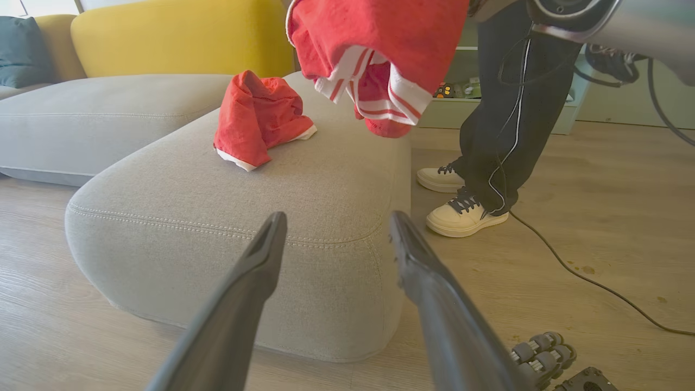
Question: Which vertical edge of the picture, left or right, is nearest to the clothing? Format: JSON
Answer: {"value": "right"}

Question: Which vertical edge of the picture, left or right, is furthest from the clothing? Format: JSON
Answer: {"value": "left"}

